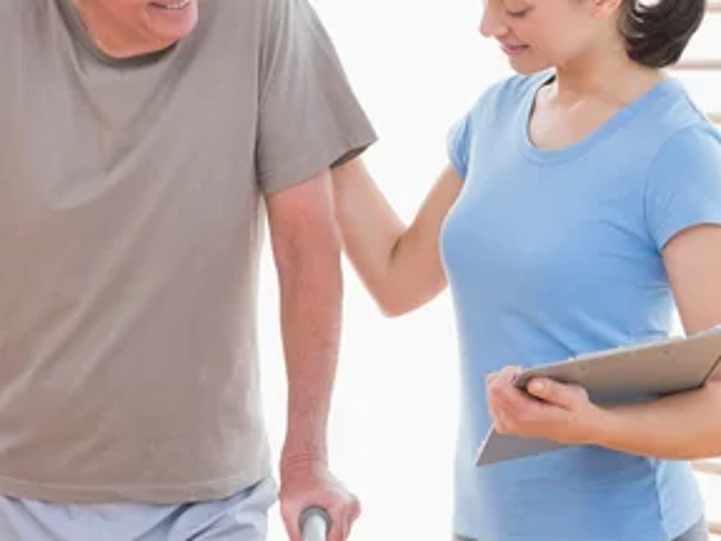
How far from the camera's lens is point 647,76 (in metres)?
2.08

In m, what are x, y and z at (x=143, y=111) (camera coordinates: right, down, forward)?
(-0.24, -0.17, 2.10)

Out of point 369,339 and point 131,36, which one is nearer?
point 131,36

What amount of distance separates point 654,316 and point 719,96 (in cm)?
222

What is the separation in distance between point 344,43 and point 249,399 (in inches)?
98.6

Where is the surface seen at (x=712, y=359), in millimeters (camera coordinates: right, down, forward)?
(339, 86, 1857)

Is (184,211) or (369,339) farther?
(369,339)

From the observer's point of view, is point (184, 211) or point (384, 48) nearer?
point (184, 211)

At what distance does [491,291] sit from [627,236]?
6.5 inches

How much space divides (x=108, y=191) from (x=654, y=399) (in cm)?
63

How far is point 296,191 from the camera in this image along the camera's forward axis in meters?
2.15

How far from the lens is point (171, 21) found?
203cm

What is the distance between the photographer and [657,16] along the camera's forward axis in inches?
81.2

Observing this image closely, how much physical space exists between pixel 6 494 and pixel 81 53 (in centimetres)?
51

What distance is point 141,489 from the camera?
2135mm

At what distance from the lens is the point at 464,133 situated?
89.7 inches

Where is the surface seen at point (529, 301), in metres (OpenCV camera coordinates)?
(0.18, 0.03, 2.03)

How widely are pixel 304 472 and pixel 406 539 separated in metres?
2.58

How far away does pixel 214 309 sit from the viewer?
2.13m

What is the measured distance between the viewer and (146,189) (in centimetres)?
209

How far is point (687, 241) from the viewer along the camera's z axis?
194 centimetres
